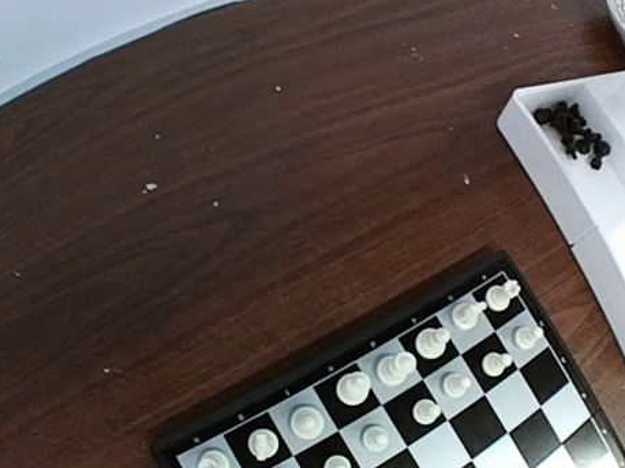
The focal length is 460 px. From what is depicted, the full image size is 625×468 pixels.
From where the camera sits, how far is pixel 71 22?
1.250 feet

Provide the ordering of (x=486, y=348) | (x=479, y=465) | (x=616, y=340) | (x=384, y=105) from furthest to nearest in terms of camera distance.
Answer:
(x=384, y=105) → (x=616, y=340) → (x=486, y=348) → (x=479, y=465)

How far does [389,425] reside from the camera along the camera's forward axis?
0.263m

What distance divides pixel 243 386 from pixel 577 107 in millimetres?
394

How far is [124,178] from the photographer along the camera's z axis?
343 mm

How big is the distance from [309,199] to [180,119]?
13.2cm

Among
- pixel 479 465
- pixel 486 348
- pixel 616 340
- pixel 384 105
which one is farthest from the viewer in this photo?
pixel 384 105

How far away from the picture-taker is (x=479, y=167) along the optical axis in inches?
14.47

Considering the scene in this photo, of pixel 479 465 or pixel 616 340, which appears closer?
pixel 479 465

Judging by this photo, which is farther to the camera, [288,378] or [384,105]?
[384,105]

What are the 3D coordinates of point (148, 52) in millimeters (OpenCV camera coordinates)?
(-158, -175, 402)

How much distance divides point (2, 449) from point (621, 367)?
47.7 centimetres

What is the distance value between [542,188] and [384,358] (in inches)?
8.07

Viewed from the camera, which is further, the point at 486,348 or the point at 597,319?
the point at 597,319

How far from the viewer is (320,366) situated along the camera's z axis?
0.278m

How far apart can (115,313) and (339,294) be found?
0.158m

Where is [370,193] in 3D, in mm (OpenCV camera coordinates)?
(44, -31, 350)

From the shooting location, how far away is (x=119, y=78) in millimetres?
387

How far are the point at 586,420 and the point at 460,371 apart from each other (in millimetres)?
107

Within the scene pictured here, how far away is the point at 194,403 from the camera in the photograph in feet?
0.912

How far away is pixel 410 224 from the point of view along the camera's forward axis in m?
0.341

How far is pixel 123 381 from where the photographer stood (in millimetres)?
280

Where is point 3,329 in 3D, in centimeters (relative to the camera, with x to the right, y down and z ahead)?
(-23.3, 6.7, 28.7)
